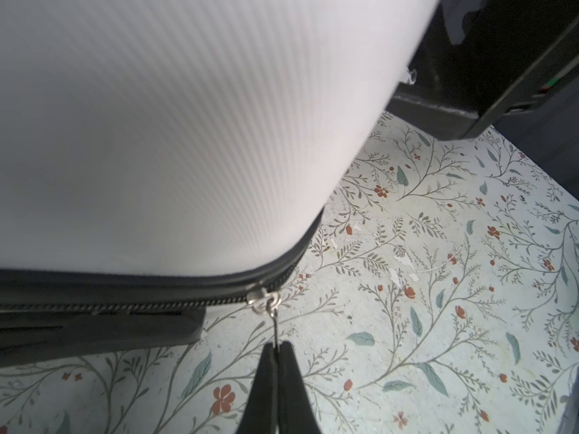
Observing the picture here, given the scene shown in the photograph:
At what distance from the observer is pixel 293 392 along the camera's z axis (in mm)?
68

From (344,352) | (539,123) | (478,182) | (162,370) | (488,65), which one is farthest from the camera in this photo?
(539,123)

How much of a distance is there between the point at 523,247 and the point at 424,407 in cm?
26.6

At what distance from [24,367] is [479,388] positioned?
335 mm

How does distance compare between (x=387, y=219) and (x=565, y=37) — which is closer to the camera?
(x=565, y=37)

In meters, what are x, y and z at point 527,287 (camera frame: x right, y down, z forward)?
(0.280, 0.078, 0.302)

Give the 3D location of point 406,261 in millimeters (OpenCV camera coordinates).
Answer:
(122, 44, 265)

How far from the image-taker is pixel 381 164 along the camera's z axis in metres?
0.335

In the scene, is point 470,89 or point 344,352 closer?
point 470,89

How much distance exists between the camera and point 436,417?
7.75 inches

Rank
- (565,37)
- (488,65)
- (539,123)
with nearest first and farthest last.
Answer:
1. (565,37)
2. (488,65)
3. (539,123)

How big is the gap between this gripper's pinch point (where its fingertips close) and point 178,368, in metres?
0.103

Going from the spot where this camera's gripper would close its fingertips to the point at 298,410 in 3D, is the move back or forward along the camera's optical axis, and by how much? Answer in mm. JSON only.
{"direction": "back", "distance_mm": 31}

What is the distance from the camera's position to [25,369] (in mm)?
134

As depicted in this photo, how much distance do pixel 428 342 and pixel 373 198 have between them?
0.147 metres

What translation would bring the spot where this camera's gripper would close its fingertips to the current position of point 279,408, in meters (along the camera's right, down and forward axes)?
(0.003, -0.003, -0.028)

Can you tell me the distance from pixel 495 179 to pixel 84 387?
0.540m

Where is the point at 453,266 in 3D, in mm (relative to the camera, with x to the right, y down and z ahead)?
(182, 52, 282)

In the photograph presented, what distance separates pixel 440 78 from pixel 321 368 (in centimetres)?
18.9

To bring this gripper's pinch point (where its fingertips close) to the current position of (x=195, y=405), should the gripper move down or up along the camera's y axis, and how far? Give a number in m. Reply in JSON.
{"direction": "down", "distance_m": 0.061}

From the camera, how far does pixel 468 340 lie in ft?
0.789

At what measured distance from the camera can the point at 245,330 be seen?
182 millimetres

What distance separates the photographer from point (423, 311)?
0.241 m

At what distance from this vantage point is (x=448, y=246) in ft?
0.970

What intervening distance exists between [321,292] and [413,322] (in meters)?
0.092

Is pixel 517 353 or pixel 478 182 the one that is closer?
pixel 517 353

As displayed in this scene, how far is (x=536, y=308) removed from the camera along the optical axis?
0.289 m
